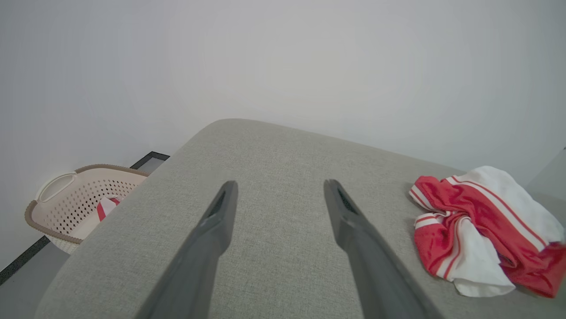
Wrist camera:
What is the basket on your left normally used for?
It is normally used for holding or carrying things such as laundry.
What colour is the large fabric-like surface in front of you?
It is grey.
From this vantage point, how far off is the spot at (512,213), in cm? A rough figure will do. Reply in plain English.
It's about 27cm away.
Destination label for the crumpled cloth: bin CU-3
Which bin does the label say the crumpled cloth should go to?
The label says it should go to bin CU-3.
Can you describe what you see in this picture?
My two gripper fingers are over a broad grey surface with crumpled red and white cloth on the right, and a light basket with some red and white cloth in it sits to the left by a pale wall.
